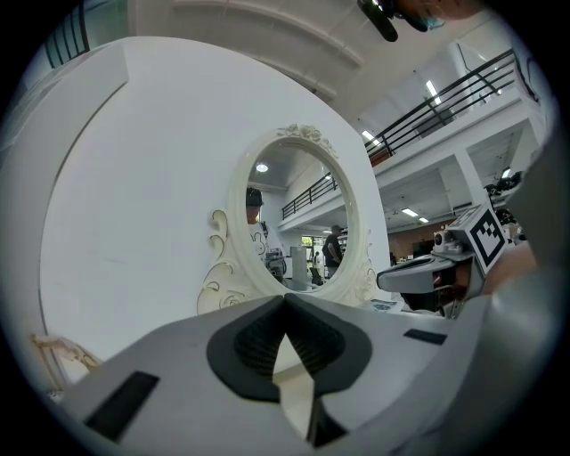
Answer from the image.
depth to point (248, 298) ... 29.7 centimetres
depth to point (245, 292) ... 29.8 centimetres
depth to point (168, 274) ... 25.1 centimetres
